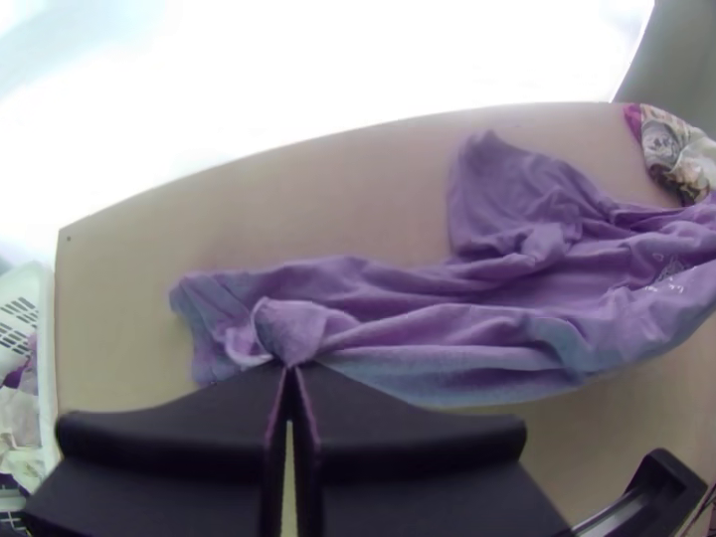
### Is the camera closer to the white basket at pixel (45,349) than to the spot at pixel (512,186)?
yes

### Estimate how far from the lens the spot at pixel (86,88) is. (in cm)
37.7cm

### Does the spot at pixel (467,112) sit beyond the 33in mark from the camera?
no

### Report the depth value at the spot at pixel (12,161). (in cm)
37.3cm

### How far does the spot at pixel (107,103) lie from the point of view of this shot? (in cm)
42.7cm

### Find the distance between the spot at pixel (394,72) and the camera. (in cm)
62.1cm

